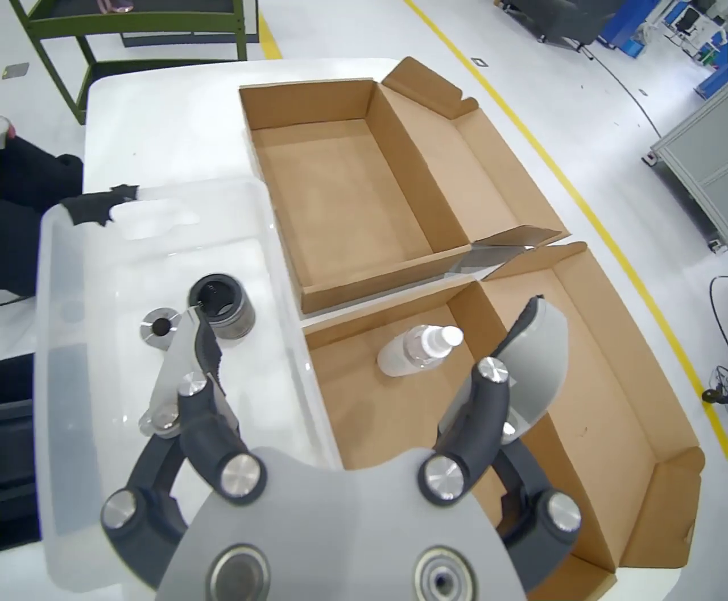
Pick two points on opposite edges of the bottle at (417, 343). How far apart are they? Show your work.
Real span: about 4.0 cm
Endpoints: (412, 327), (427, 370)
Apparent span = sqrt((427 - 412)^2 + (370 - 327)^2) = 46 px
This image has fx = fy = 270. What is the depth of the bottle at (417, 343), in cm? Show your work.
Depth = focal length * real span / apparent span = 270 * 4.0 / 46 = 23.5 cm
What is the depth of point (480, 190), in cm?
43.0
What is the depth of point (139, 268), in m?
0.314
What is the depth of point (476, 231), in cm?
34.4
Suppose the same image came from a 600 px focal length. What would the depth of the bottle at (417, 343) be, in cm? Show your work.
Depth = focal length * real span / apparent span = 600 * 4.0 / 46 = 52.2 cm
